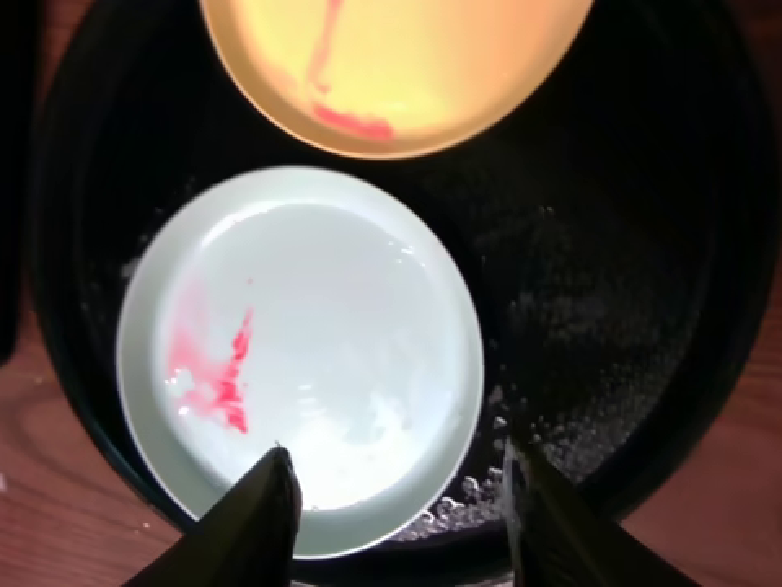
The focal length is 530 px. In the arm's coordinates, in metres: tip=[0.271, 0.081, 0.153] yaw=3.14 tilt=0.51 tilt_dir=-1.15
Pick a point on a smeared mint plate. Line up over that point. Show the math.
Smeared mint plate: pixel (302, 341)
Going straight down, the gripper lands at: (460, 378)
Gap right in the image ≈ -0.079 m
Gap up in the image ≈ 0.016 m
Image right, in the arm's axes = (cos(yaw), sin(yaw)) = (cos(3.14), sin(3.14)) = (-1.000, 0.002)
Image up, in the arm's axes = (-sin(yaw), cos(yaw)) = (-0.002, -1.000)
Move = gap right × image right + gap up × image up = -0.079 × (-1.000, 0.002) + 0.016 × (-0.002, -1.000) = (0.079, -0.016) m
Target = tip + move = (0.271, 0.081) + (0.079, -0.016) = (0.350, 0.065) m
Length of the move = √(0.079² + (-0.016)²) = 0.081 m
Lined up to begin with (within 0.02 m)? 0.081 ≥ 0.02, so no
